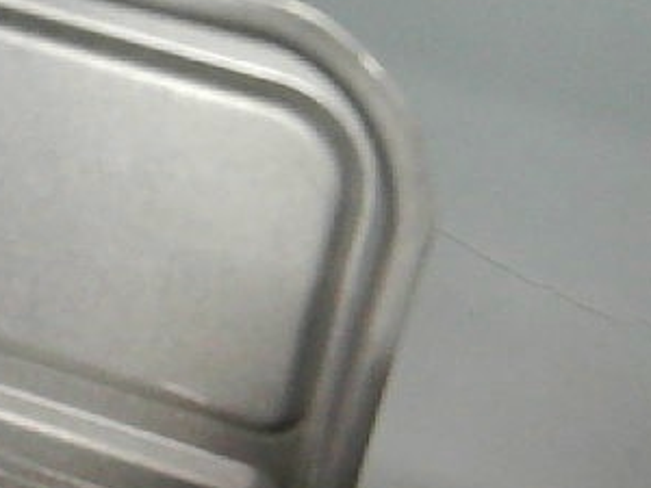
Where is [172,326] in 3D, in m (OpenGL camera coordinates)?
(-0.017, -0.009, -0.117)

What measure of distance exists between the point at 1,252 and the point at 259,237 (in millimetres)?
28

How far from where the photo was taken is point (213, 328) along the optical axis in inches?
4.60

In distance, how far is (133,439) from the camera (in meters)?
0.118

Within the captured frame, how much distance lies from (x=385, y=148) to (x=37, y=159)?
37 millimetres

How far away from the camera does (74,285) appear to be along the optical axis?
4.56 inches

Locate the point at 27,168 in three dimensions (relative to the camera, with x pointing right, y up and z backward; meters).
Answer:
(-0.032, 0.008, -0.115)

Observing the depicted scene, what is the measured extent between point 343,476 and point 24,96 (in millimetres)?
53

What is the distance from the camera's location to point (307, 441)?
0.116 m

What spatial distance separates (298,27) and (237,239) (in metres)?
0.023

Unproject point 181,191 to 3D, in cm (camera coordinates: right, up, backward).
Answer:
(-1.6, 0.6, -11.5)

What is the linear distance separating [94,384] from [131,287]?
0.012 m

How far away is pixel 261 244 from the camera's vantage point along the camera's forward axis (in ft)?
0.379

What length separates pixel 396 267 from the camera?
11.4 centimetres

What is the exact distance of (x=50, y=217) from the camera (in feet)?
0.380

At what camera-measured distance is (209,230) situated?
11.6 centimetres

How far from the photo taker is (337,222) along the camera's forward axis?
115mm

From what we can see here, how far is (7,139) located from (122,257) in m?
0.017
